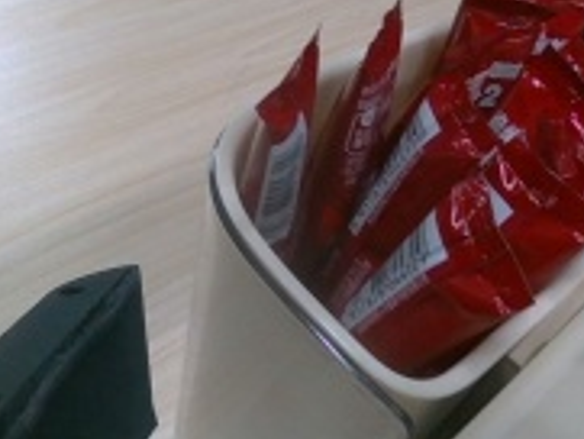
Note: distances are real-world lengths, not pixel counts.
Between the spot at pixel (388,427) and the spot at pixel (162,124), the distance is 0.261 meters.
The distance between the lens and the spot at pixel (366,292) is 0.146 meters.
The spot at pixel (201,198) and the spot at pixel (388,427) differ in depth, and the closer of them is the spot at pixel (388,427).
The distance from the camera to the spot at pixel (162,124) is 0.351 meters.
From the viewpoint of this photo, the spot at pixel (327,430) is 0.132 meters away.
